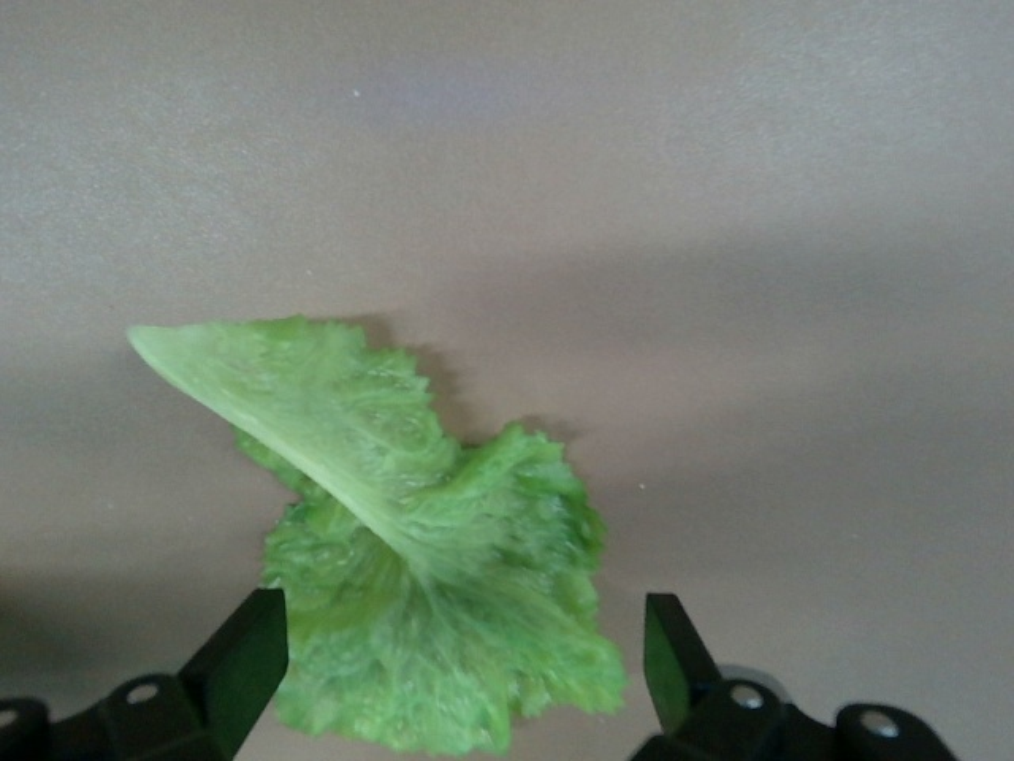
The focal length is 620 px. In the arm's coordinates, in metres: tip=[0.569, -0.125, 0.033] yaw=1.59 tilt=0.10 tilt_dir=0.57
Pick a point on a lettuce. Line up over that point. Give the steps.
Lettuce: pixel (431, 558)
Going straight down, the gripper lands at: (470, 567)
Offset right in the image ≈ -0.011 m
Offset up in the image ≈ 0.004 m
Image right, in the arm's axes = (cos(yaw), sin(yaw)) = (cos(1.59), sin(1.59)) = (-0.019, 1.000)
Image up, in the arm's axes = (-sin(yaw), cos(yaw)) = (-1.000, -0.019)
Move = offset right * image right + offset up * image up = -0.011 * (-0.019, 1.000) + 0.004 * (-1.000, -0.019) = (-0.004, -0.011) m
New position = tip + move = (0.569, -0.125) + (-0.004, -0.011) = (0.565, -0.136) m
Length of the move = sqrt((-0.004)^2 + (-0.011)^2) = 0.012 m
Already lined up (within 0.02 m)? 0.012 < 0.02, so yes
